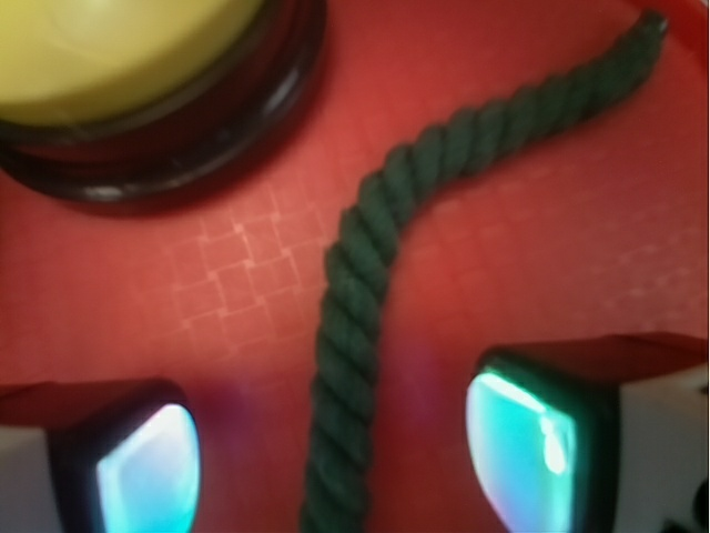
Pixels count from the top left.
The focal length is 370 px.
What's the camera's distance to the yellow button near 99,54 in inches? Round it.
2 in
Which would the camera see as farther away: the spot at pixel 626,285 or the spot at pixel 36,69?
The spot at pixel 626,285
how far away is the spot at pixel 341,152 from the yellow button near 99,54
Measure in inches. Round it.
2 in
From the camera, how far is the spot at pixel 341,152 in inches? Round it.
3 in
